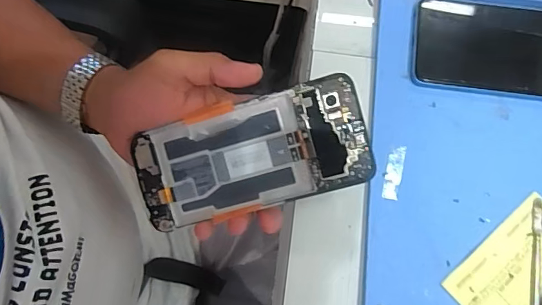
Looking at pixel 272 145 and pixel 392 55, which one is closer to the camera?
pixel 272 145

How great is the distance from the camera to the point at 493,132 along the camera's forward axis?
1.164 feet

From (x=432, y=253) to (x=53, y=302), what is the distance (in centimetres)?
28.6

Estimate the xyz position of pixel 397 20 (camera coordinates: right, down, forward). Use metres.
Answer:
(0.105, -0.109, 0.366)

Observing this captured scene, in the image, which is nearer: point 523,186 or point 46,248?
point 46,248

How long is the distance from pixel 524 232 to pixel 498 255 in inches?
1.08

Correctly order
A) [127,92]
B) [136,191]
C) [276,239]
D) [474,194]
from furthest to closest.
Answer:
[276,239]
[136,191]
[474,194]
[127,92]

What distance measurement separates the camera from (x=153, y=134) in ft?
1.04

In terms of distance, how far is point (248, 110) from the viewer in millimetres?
309

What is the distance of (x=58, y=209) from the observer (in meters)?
0.33

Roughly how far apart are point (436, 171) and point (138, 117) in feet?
0.76

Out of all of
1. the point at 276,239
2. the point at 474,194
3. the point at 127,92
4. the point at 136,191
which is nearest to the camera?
the point at 127,92

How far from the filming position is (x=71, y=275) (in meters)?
0.34

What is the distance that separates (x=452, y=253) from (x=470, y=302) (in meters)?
0.04

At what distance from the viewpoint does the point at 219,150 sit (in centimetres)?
31.5

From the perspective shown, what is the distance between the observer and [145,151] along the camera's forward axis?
12.55 inches

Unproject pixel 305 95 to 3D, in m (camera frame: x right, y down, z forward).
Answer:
(0.023, -0.039, 0.299)

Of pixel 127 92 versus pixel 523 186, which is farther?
pixel 523 186

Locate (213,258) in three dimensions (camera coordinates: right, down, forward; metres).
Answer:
(-0.072, 0.133, 0.540)

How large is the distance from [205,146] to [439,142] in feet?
0.61

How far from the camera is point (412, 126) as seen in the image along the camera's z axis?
1.157 ft

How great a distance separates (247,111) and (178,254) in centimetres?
23.7

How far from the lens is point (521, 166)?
0.35m
